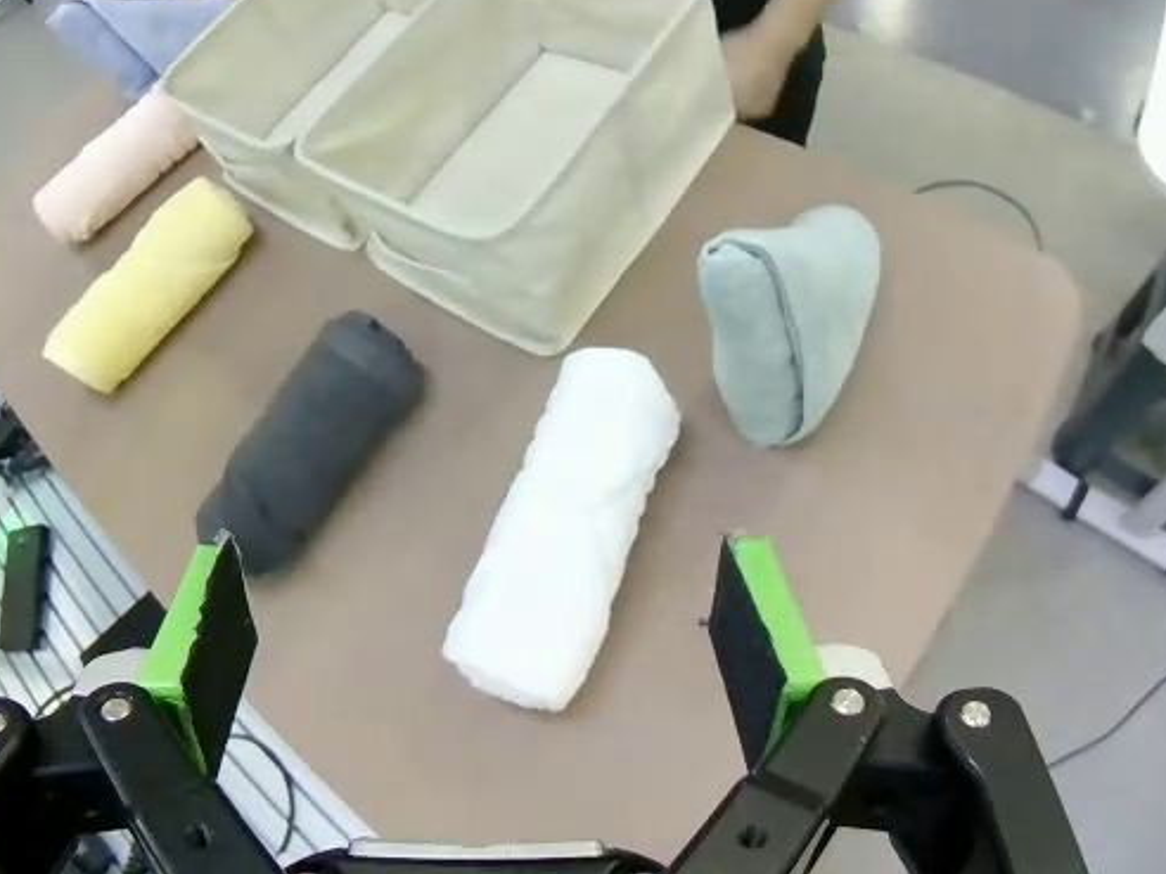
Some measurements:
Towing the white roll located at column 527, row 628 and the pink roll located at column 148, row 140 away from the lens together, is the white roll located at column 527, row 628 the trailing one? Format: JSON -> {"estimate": "yes"}
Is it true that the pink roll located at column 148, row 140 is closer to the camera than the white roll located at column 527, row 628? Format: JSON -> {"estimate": "no"}
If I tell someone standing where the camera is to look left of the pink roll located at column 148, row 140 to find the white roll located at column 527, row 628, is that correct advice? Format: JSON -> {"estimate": "no"}
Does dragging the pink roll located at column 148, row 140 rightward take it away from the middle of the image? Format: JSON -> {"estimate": "no"}
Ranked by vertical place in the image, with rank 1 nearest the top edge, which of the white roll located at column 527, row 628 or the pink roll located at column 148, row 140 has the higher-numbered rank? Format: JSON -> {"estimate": "the white roll"}
